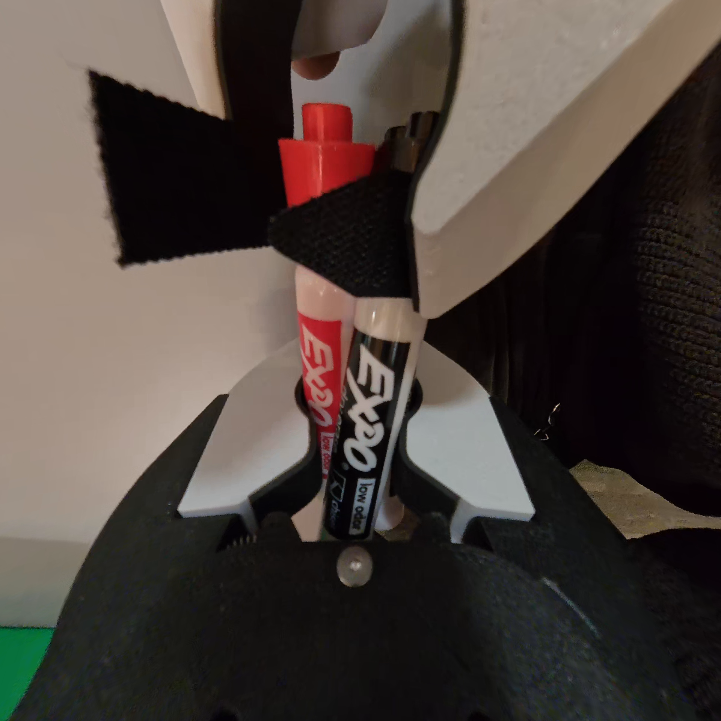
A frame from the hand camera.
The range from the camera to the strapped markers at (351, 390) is 7 centimeters.
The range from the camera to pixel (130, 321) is 15 centimeters.
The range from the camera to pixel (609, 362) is 19 centimeters.
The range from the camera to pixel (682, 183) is 15 centimeters.
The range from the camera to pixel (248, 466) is 7 centimeters.
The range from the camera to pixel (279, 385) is 10 centimeters.
